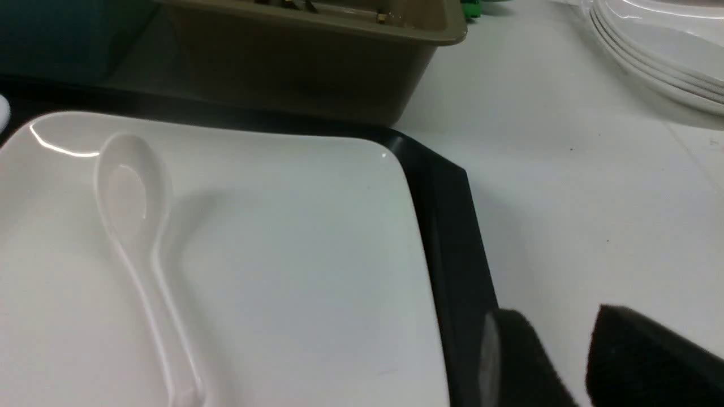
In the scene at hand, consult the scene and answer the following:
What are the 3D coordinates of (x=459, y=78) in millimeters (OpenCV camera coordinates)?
(85, -133, 505)

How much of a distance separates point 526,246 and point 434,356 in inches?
4.92

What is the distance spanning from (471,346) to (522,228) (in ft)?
0.433

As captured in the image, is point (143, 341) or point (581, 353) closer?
point (143, 341)

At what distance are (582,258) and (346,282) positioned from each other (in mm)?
166

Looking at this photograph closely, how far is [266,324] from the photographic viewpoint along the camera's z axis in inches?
9.75

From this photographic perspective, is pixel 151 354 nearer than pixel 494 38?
Yes

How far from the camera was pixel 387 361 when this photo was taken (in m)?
0.244

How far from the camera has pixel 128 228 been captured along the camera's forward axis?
0.277m

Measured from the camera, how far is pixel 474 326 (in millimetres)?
254

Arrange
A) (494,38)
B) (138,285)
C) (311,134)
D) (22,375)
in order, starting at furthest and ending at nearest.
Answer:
1. (494,38)
2. (311,134)
3. (138,285)
4. (22,375)

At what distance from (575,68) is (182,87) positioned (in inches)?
16.22

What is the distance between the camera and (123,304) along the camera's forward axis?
0.242 meters

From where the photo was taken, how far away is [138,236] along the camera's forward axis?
27.3 centimetres

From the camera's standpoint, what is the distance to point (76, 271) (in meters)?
0.251

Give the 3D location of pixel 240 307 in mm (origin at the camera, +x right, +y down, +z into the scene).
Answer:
(-65, 46, 252)

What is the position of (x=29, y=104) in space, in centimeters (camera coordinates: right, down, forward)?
(-23.6, -7.5, 35.5)

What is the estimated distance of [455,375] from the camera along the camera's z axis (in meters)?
0.236

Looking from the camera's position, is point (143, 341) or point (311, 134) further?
point (311, 134)

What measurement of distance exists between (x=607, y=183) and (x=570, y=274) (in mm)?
119

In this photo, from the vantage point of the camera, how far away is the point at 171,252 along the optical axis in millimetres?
270

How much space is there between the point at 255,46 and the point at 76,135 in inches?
5.09

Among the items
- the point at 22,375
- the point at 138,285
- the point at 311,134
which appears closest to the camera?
the point at 22,375
